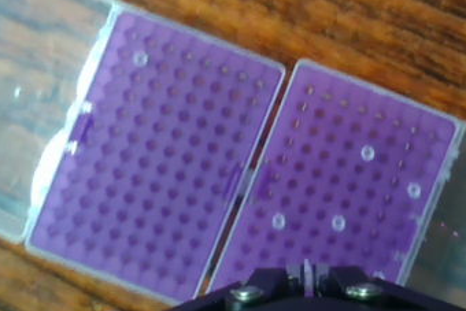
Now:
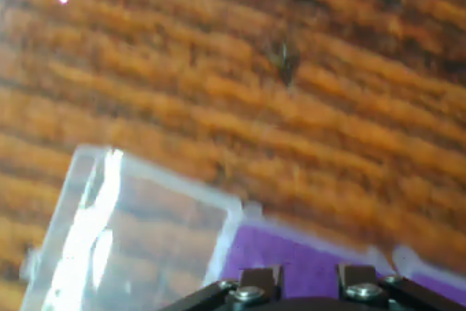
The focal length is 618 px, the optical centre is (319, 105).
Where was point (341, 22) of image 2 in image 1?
out of view
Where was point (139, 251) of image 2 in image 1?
[31, 62]
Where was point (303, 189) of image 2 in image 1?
[204, 8]
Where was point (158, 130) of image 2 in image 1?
out of view
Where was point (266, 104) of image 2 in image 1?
out of view
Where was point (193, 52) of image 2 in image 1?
out of view
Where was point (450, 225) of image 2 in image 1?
[354, 49]
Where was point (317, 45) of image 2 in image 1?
out of view
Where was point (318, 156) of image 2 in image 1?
out of view
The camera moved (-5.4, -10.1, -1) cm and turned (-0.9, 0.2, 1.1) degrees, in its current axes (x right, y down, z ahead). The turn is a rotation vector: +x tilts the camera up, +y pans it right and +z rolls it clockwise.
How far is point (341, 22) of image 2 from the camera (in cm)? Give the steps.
Match in image 1: out of view, so can't triangulate
Depth by eye ~ 33.6 cm
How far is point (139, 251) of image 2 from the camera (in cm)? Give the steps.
Match in image 1: (31, 62)
Lens distortion: small
Without the rotation = (31, 62) rotated by (0.9, -0.2, -1.1) degrees = (27, 58)
Shift in y = 58 - 251 = -193 px
Pixels from centre = 58 - 105 = -47 px
Depth = (focal length * move down - pixels from centre * move ahead) / shift = (618 * (-10.1) - (-47) * (-1)) / (-193) = (-6241.8 - 47) / (-193) = -6288.8 / (-193) = 32.6 cm
